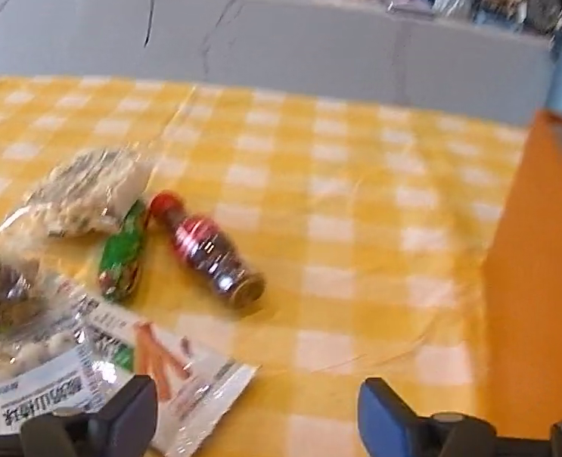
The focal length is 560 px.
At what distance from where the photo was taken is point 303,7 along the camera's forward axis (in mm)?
1457

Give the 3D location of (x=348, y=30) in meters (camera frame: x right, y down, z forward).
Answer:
(0.185, -0.541, 1.484)

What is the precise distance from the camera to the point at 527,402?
0.215 metres

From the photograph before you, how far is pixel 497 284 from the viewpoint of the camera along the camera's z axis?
12.24 inches

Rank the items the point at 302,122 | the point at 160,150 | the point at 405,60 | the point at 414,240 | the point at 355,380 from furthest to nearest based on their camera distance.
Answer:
the point at 405,60 > the point at 302,122 > the point at 160,150 > the point at 414,240 > the point at 355,380

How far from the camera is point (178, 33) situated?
1500 mm

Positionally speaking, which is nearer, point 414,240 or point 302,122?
point 414,240

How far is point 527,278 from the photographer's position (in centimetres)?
25.7

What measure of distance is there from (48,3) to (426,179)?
55.10 inches

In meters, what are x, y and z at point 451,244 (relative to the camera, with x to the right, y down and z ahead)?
(0.117, 0.010, 0.379)

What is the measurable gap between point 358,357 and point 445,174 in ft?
0.762

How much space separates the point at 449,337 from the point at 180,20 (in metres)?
1.388

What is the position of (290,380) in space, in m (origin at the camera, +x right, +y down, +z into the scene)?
(0.005, 0.073, 0.270)

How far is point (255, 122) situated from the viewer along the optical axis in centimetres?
50.9

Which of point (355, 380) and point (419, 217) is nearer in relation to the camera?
point (355, 380)

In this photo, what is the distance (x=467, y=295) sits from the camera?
1.101 ft

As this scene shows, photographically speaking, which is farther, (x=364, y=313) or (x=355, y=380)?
(x=364, y=313)

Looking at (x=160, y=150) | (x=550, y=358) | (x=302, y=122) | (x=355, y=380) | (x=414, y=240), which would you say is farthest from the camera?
(x=302, y=122)

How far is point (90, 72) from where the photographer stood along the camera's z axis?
155.4 centimetres

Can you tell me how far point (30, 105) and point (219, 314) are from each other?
13.25 inches

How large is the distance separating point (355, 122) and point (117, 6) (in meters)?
1.181

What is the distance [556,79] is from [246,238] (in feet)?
4.570

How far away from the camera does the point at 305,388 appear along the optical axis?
26.6cm
